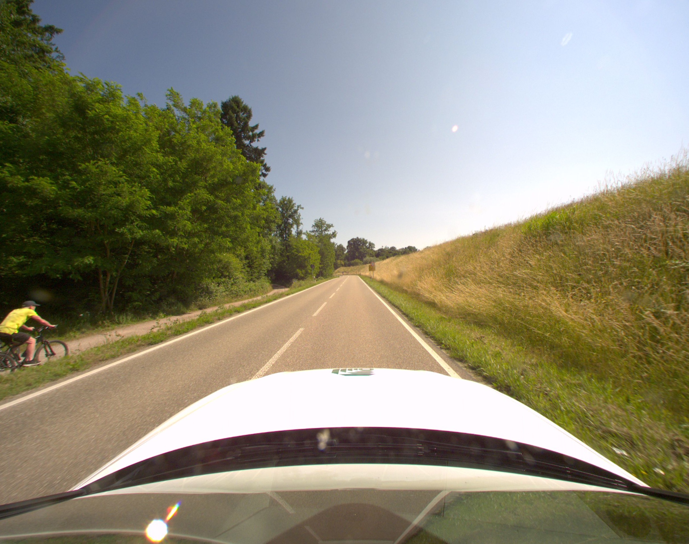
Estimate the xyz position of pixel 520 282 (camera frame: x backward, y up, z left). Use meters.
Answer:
(-7.30, -0.33, -4.85)

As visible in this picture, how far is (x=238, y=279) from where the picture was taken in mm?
26766

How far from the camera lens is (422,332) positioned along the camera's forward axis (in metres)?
6.40

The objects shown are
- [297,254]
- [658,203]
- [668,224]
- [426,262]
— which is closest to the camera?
[668,224]

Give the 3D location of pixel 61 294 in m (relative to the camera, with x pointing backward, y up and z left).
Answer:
(-12.98, -1.22, 14.51)

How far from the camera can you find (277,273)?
6929 centimetres

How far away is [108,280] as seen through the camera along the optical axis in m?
12.8

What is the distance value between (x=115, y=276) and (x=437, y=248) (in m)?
27.1

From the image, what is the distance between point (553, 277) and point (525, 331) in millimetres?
2516

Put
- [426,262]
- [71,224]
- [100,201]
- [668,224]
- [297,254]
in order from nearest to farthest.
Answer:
[668,224] < [100,201] < [71,224] < [426,262] < [297,254]

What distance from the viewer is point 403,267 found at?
1207 inches

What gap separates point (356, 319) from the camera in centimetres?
828

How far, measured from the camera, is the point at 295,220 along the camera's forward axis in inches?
2661

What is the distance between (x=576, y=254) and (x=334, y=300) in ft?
32.5

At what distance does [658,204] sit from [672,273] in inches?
148

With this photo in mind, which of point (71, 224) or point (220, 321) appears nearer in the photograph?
point (220, 321)

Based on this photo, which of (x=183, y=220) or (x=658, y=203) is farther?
(x=183, y=220)

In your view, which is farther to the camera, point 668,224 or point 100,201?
point 100,201

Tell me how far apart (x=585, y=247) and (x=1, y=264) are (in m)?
20.5

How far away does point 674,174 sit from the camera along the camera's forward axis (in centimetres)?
736

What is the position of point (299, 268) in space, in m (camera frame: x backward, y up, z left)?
(-47.86, 0.29, 9.33)

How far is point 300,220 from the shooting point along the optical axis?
3123 inches

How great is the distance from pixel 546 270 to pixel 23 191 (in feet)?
56.2
